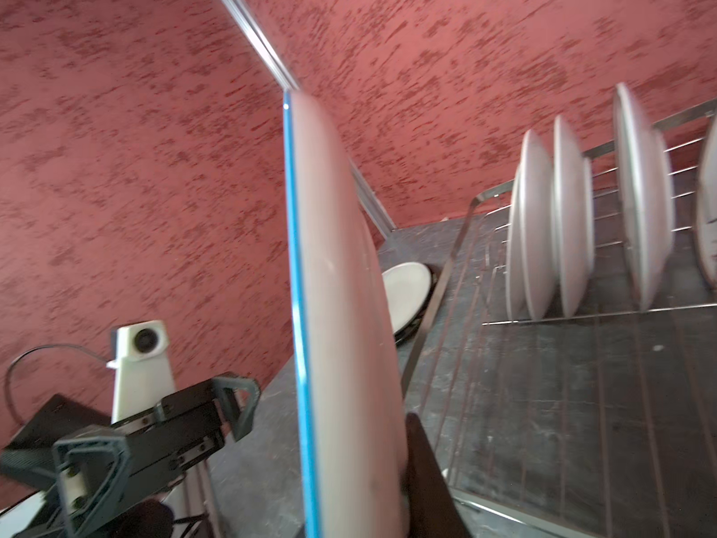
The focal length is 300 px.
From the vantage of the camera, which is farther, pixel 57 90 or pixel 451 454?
pixel 57 90

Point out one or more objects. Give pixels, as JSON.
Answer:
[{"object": "plate", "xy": [339, 303]}]

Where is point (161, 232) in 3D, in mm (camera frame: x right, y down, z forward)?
(-416, -74, 674)

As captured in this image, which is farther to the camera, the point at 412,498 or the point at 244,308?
the point at 244,308

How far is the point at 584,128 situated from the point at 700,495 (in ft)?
1.49

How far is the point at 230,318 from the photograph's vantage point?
2.437ft

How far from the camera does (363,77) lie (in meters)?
0.66

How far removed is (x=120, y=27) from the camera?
639 millimetres

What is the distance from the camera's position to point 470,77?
1.684ft

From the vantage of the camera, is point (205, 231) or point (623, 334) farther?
point (205, 231)

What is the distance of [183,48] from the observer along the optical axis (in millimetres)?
697

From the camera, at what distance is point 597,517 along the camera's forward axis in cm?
22.5

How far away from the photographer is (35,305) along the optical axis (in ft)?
1.89

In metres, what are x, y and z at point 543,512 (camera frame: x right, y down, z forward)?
(0.156, 0.191, 0.248)

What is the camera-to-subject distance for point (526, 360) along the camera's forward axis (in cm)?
35.3

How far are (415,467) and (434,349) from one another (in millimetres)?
419

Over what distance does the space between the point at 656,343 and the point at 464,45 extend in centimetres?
47.8

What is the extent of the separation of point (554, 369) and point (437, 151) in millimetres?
495
